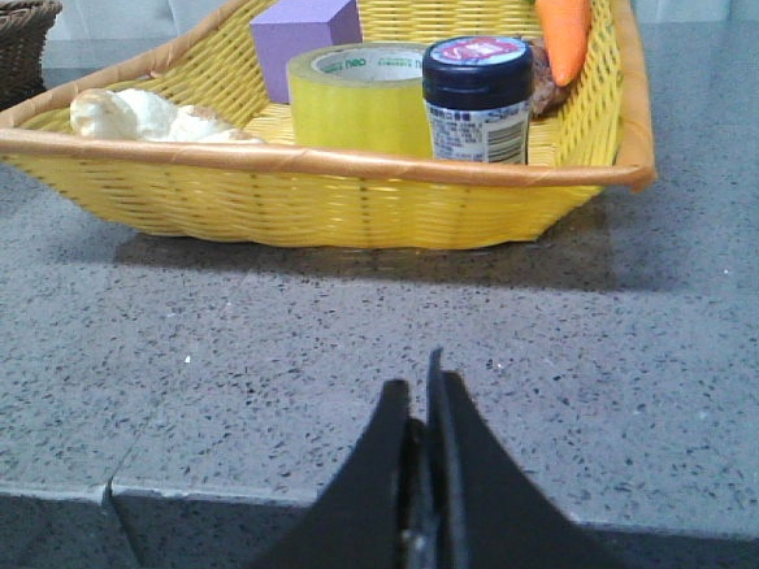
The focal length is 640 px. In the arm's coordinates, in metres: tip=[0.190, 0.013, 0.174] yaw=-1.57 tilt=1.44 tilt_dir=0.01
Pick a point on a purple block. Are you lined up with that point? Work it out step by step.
Purple block: at (302, 35)
Where the gripper would land, going straight down: below the image
Gap right in the image ≈ -0.079 m
Gap up in the image ≈ 0.372 m
Image right, in the arm's axes = (cos(yaw), sin(yaw)) = (cos(-1.57), sin(-1.57)) = (0.001, -1.000)
Image up, in the arm's axes = (-sin(yaw), cos(yaw)) = (1.000, 0.001)
Move = gap right · image right + gap up · image up = -0.079 · (0.001, -1.000) + 0.372 · (1.000, 0.001) = (0.372, 0.079) m
Target = tip + move = (0.190, 0.013) + (0.372, 0.079) = (0.562, 0.092) m
Length of the move = √(0.372² + 0.079²) = 0.380 m
Lined up (within 0.02 m)? 0.380 ≥ 0.02, so no
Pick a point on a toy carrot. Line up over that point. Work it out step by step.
Toy carrot: at (566, 22)
Where the gripper would land, going straight down: below the image
Gap right in the image ≈ 0.100 m
Gap up in the image ≈ 0.363 m
Image right, in the arm's axes = (cos(yaw), sin(yaw)) = (cos(-1.57), sin(-1.57)) = (0.001, -1.000)
Image up, in the arm's axes = (-sin(yaw), cos(yaw)) = (1.000, 0.001)
Move = gap right · image right + gap up · image up = 0.100 · (0.001, -1.000) + 0.363 · (1.000, 0.001) = (0.363, -0.100) m
Target = tip + move = (0.190, 0.013) + (0.363, -0.100) = (0.553, -0.087) m
Length of the move = √(0.363² + (-0.100)²) = 0.377 m
Already lined up (within 0.02 m)? 0.377 ≥ 0.02, so no
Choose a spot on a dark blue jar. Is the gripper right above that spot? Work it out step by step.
Dark blue jar: at (477, 99)
Where the gripper would land, going straight down: below the image
Gap right in the image ≈ 0.024 m
Gap up in the image ≈ 0.173 m
Image right, in the arm's axes = (cos(yaw), sin(yaw)) = (cos(-1.57), sin(-1.57)) = (0.001, -1.000)
Image up, in the arm's axes = (-sin(yaw), cos(yaw)) = (1.000, 0.001)
Move = gap right · image right + gap up · image up = 0.024 · (0.001, -1.000) + 0.173 · (1.000, 0.001) = (0.173, -0.024) m
Target = tip + move = (0.190, 0.013) + (0.173, -0.024) = (0.363, -0.011) m
Length of the move = √(0.173² + (-0.024)²) = 0.175 m
Lined up (within 0.02 m)? 0.175 ≥ 0.02, so no
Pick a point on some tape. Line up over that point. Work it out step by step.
Tape: at (358, 99)
Where the gripper would land, going straight down: below the image
Gap right in the image ≈ -0.031 m
Gap up in the image ≈ 0.239 m
Image right, in the arm's axes = (cos(yaw), sin(yaw)) = (cos(-1.57), sin(-1.57)) = (0.001, -1.000)
Image up, in the arm's axes = (-sin(yaw), cos(yaw)) = (1.000, 0.001)
Move = gap right · image right + gap up · image up = -0.031 · (0.001, -1.000) + 0.239 · (1.000, 0.001) = (0.239, 0.031) m
Target = tip + move = (0.190, 0.013) + (0.239, 0.031) = (0.429, 0.044) m
Length of the move = √(0.239² + 0.031²) = 0.241 m
Already lined up (within 0.02 m)? 0.241 ≥ 0.02, so no
